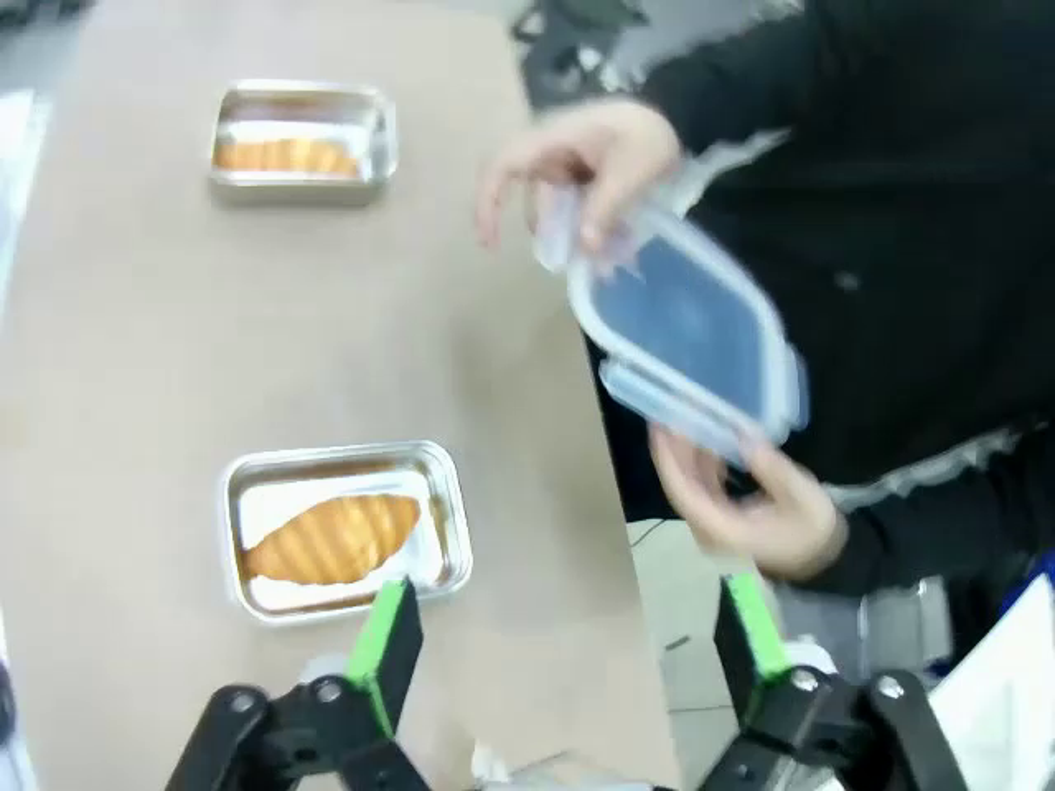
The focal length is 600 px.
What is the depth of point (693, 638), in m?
1.60
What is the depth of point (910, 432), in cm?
43.1
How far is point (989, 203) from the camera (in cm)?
30.9
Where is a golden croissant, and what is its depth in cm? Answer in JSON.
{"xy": [332, 544], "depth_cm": 43.4}
